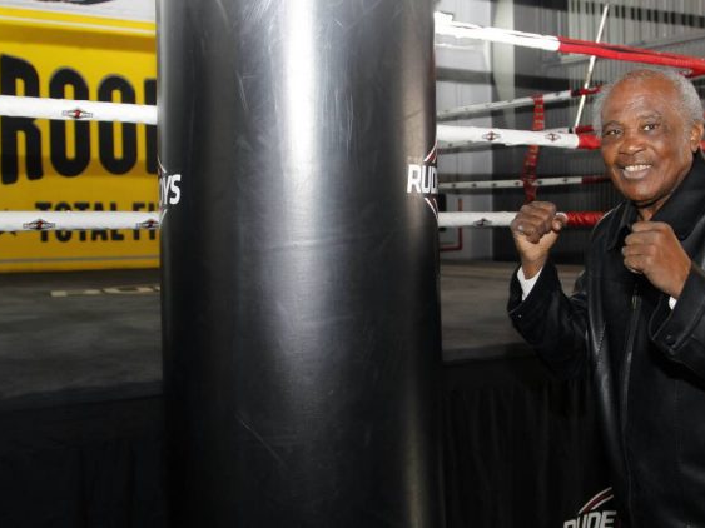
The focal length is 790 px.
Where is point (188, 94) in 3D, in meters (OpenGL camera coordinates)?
(-0.20, 0.20, -0.95)

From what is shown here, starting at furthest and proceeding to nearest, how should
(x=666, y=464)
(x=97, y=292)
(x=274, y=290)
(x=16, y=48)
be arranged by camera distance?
1. (x=16, y=48)
2. (x=97, y=292)
3. (x=666, y=464)
4. (x=274, y=290)

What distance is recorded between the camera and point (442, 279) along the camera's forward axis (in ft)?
12.5

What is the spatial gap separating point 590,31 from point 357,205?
5.87 m

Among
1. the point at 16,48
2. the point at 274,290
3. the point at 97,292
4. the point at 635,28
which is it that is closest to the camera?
the point at 274,290

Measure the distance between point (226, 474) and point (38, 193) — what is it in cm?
416

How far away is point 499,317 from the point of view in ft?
7.59

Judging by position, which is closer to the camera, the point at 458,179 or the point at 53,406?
the point at 53,406

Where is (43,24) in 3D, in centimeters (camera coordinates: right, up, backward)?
(-182, 141, -466)

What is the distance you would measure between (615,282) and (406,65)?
0.57 metres

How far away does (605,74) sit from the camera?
241 inches

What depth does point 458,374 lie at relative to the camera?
5.59ft

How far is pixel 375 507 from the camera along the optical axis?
0.94 m

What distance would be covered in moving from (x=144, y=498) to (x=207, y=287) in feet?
1.83

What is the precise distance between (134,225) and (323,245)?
1.75 metres

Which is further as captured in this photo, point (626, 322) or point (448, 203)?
point (448, 203)

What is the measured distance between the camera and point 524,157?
659cm

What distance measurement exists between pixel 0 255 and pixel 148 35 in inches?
64.9

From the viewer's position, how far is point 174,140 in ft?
3.21

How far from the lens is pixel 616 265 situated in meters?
1.32

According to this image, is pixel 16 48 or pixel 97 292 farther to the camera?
pixel 16 48

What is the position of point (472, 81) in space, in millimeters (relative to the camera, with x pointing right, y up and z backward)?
(1005, 1524, -6641)

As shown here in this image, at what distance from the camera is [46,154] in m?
4.69
